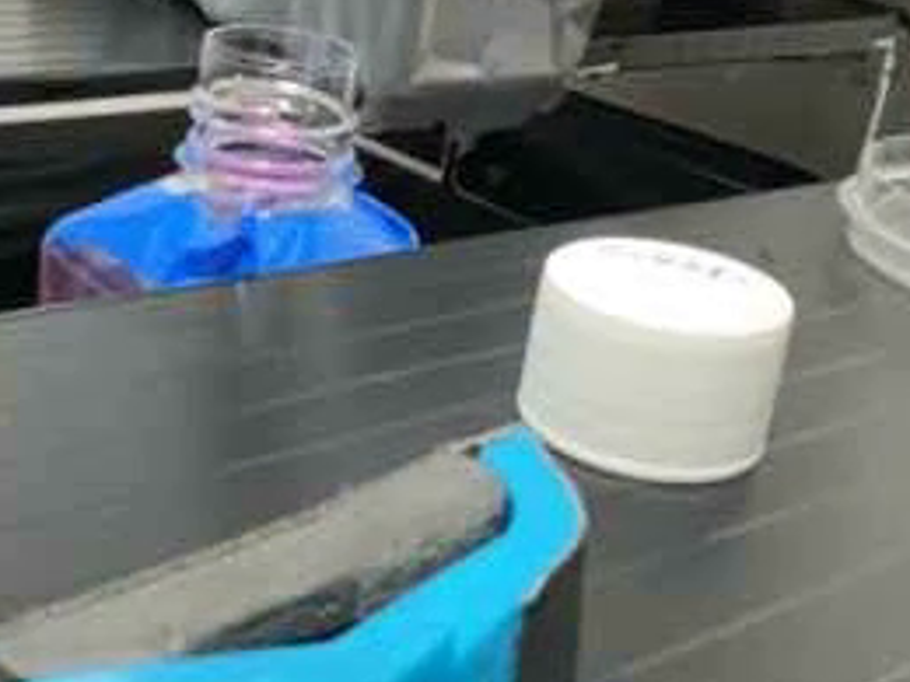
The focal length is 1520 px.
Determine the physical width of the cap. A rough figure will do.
39 millimeters.
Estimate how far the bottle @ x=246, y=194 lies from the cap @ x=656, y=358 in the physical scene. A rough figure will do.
113 millimeters.
